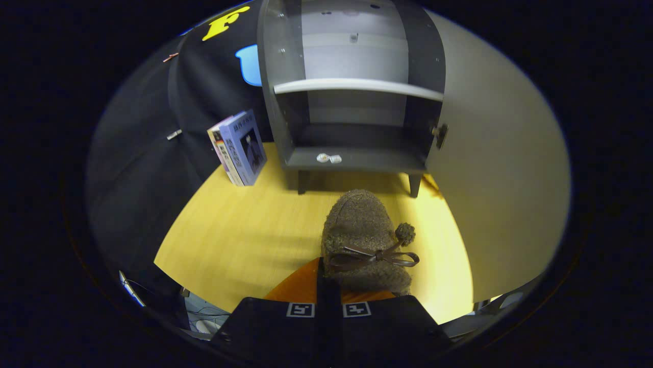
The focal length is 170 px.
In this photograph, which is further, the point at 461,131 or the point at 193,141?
the point at 193,141

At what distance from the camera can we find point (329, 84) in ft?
0.789

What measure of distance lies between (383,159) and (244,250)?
414 millimetres

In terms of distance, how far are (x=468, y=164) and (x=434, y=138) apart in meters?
0.123

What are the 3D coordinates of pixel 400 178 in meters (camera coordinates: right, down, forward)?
(0.227, -0.047, 0.506)

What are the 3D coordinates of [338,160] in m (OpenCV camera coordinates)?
(0.019, -0.078, 0.374)

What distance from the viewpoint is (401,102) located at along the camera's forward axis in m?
0.467

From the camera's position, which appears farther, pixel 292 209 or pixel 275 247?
pixel 292 209

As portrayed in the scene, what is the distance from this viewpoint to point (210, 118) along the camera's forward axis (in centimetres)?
64.7

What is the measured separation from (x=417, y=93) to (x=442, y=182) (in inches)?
7.86

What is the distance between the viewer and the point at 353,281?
0.091m

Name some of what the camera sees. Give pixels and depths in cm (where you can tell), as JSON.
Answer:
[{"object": "dark shoe cabinet", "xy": [285, 127], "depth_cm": 34.3}, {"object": "light shelf", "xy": [356, 86], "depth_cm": 23.8}, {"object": "fuzzy brown shoe", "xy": [363, 224]}]

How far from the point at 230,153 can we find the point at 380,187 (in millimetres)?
458

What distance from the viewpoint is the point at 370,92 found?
1.519 feet

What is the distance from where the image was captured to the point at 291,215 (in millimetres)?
418

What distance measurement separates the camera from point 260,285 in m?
0.270

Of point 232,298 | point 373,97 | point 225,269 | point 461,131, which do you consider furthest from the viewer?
point 373,97

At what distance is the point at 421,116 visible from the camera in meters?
0.354
